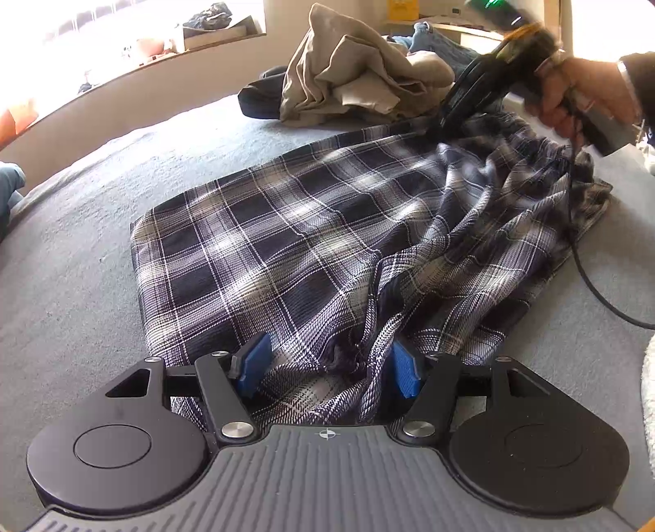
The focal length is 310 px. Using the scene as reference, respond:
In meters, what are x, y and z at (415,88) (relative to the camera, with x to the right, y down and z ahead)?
(0.114, -0.239, 0.335)

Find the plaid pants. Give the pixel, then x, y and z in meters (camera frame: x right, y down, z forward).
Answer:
[310,241], at (-0.011, -0.021, 0.206)

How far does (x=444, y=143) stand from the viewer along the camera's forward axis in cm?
29.1

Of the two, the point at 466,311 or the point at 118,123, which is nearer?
the point at 466,311

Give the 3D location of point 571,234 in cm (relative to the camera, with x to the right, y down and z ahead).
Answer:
(20.6, -3.2, 19.7)

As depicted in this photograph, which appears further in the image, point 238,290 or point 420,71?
point 420,71

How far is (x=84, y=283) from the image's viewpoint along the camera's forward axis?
20.9cm

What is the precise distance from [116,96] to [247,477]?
4.354ft

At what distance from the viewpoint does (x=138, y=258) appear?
20.9 centimetres

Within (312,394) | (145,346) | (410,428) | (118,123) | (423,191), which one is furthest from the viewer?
(118,123)

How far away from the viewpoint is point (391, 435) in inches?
2.41

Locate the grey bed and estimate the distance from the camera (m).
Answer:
[82, 228], 0.270 m

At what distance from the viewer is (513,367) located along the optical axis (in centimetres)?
8.3

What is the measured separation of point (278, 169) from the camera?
27.2cm

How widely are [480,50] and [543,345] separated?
53.44 inches

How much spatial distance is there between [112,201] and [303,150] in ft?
0.80

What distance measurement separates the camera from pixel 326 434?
6.2 cm

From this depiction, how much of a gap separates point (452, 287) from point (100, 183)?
0.47 metres

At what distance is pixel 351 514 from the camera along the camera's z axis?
39 mm
